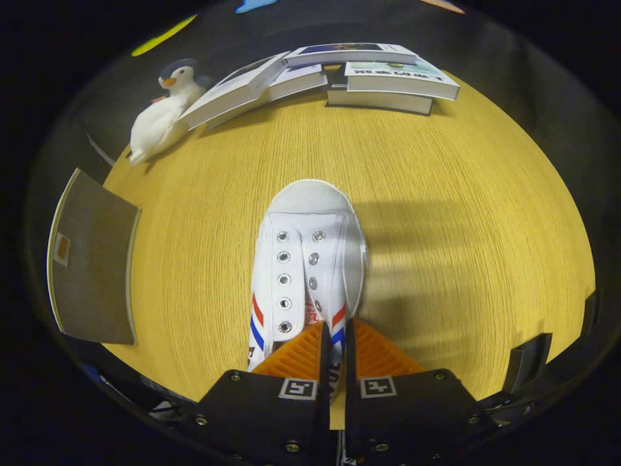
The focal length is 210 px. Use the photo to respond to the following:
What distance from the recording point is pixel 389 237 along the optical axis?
18.9cm

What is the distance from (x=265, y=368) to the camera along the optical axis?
0.275 ft

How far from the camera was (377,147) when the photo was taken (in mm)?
234

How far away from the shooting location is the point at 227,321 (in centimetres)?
19.7

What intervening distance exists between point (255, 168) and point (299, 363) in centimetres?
25.4

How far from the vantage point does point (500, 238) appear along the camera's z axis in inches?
6.16

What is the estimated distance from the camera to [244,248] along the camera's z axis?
0.22 metres

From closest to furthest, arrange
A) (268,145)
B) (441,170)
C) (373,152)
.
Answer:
(441,170), (373,152), (268,145)

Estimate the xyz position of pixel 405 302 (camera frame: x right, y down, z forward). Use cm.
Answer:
(8.1, 6.9, 16.2)

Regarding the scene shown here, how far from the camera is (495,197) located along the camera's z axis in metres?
0.17

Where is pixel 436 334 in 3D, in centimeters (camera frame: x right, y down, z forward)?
(10.9, 10.4, 14.2)

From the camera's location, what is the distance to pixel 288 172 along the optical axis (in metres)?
0.25

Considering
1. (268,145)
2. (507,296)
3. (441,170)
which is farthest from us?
(268,145)

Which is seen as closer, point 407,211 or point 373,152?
point 407,211

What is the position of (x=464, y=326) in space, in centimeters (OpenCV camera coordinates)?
(13.7, 9.7, 13.6)

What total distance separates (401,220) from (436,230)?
3.8cm

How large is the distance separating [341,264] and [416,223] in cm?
9.9

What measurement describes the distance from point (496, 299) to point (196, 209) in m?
0.37

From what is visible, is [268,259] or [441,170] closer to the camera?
[268,259]

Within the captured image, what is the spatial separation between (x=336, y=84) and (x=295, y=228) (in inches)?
11.42

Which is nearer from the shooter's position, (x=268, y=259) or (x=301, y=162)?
(x=268, y=259)

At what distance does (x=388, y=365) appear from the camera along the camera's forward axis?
0.261 ft

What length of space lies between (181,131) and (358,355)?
0.50 meters
